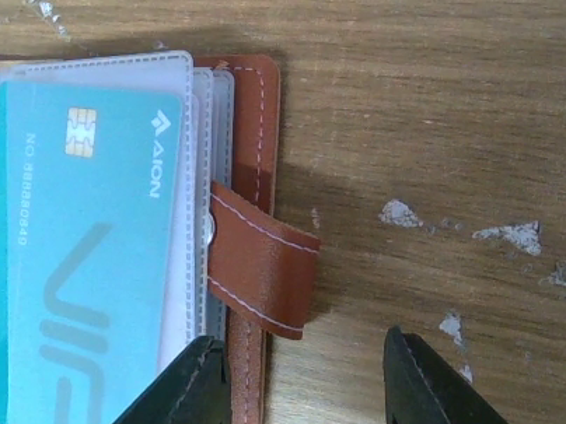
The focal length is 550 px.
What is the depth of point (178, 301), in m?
0.12
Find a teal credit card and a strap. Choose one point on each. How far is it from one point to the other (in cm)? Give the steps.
Teal credit card: pixel (86, 156), depth ≈ 12.3 cm
Strap: pixel (264, 260), depth ≈ 11.2 cm
Difference in the image plane ≈ 4.6 cm
Depth difference = 12.3 - 11.2 = 1.1 cm
Total distance = sqrt(difference in the image plane^2 + depth difference^2) = sqrt(4.6^2 + 1.1^2) = 4.7 cm
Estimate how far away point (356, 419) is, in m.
0.12
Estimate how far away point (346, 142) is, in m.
0.12
